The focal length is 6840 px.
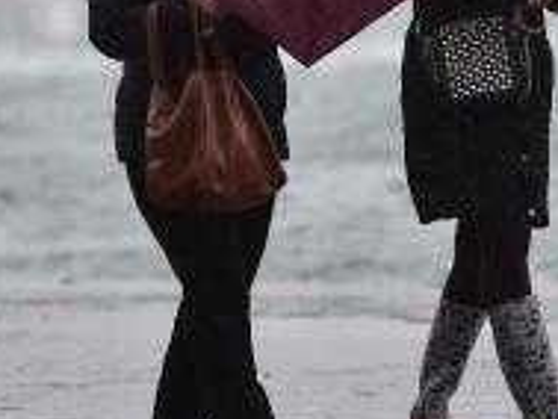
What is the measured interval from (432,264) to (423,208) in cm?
2826

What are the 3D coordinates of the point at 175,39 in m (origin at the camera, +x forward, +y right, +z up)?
(14.05, -0.21, 0.35)

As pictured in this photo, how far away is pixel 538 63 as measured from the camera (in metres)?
15.1

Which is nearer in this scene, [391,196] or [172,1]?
[172,1]

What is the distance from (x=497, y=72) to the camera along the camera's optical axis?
1486 centimetres

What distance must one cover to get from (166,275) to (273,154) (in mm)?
25979

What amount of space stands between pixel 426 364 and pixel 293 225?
39.4m

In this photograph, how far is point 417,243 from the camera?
48.3 metres

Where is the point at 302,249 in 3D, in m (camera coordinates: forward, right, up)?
(48.30, 0.17, -0.28)

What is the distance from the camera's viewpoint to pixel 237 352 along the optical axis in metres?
14.6

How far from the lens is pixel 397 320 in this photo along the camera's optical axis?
26.0 metres

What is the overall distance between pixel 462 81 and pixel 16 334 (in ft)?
36.9

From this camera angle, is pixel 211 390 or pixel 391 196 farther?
pixel 391 196

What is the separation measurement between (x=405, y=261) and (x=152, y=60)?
30618 mm

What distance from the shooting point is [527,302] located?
15.5 meters

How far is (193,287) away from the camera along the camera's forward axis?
14.6 metres

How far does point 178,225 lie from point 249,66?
0.39 metres

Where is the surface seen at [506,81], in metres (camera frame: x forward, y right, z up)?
(14.86, 0.49, 0.28)

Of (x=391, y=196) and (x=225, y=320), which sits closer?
(x=225, y=320)

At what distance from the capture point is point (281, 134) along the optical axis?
1426 cm

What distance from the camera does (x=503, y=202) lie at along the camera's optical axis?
15040mm
